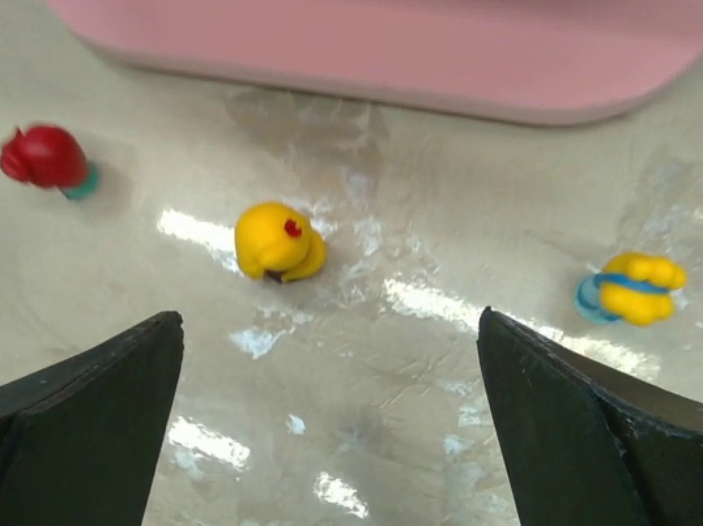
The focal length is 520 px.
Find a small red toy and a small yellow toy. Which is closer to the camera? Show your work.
Small red toy: at (42, 155), depth ≈ 25.8 cm
Small yellow toy: at (280, 247), depth ≈ 22.3 cm
Depths: 22.3 < 25.8
Closer to the camera: small yellow toy
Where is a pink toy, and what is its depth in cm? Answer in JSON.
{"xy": [553, 31], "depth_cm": 25.3}
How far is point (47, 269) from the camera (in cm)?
29.4
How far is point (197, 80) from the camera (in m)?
0.307
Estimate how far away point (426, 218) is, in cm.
27.1
